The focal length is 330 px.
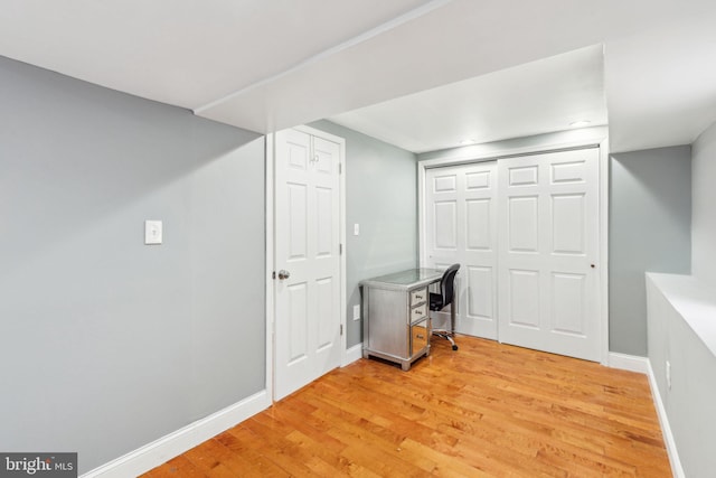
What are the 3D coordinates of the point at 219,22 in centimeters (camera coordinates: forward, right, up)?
(110, -47, 73)

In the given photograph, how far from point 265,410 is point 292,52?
227 cm

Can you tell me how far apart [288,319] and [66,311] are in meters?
1.37

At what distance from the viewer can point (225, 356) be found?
6.96 feet

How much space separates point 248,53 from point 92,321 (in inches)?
56.7

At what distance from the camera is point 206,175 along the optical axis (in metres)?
2.01

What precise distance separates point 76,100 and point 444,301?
3250 mm

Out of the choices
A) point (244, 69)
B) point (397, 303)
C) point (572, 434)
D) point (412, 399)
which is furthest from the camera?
point (397, 303)

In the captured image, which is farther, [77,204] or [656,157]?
[656,157]

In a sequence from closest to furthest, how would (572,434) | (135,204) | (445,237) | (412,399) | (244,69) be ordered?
(244,69)
(135,204)
(572,434)
(412,399)
(445,237)

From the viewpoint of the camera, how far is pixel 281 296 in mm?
2506

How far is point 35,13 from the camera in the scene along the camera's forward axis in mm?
1054

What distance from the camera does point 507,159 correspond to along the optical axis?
11.6ft

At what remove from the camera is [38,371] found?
1.41 metres

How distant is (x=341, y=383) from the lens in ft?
8.97

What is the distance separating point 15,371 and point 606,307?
13.5 ft

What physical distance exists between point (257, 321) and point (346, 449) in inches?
39.5

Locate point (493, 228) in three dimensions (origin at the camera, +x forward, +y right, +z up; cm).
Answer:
(368, 154, 11)

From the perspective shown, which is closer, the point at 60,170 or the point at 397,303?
the point at 60,170

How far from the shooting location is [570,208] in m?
3.20

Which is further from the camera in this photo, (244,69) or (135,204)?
(135,204)

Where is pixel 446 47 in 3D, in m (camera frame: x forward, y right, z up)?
(1.18, 0.32, 0.70)

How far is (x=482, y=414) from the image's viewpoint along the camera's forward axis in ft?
7.36
